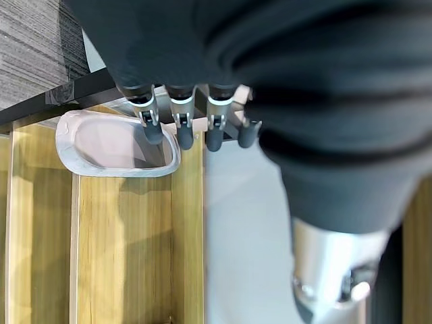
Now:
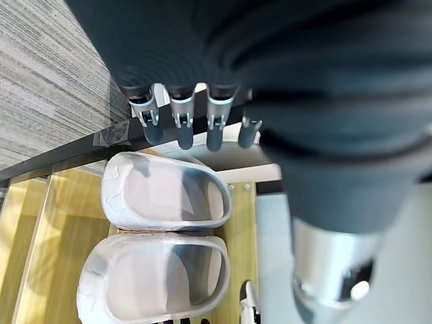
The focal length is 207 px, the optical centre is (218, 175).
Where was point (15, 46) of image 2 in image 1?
out of view
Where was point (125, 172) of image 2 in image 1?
[74, 128]
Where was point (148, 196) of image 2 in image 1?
[101, 149]
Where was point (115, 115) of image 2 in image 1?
[69, 61]
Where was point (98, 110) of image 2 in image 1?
[49, 56]
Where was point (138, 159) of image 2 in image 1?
[86, 116]
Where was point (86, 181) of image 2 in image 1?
[47, 135]
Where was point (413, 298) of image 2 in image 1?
hidden
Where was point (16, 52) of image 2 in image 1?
out of view
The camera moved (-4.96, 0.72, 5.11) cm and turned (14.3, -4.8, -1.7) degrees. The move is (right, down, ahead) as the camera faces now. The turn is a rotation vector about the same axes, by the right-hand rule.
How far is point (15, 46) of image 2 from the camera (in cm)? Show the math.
Same point in image 1: out of view, so can't triangulate
Depth by eye: about 48.3 cm
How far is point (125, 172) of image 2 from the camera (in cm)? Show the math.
Same point in image 1: (74, 128)
Lens distortion: small
Corrected for the turn = (74, 128) rotated by (-14.3, 4.8, 1.7) degrees = (102, 178)
Parallax in x = 102 - 125 = -23 px
Pixels from centre = 102 - 218 = -116 px
Depth = (focal length * move right - pixels from centre * move ahead) / parallax = (207 * (-4.96) - (-116) * 5.11) / (-23) = (-1026.72 - (-592.76)) / (-23) = -433.96 / (-23) = 18.9 cm
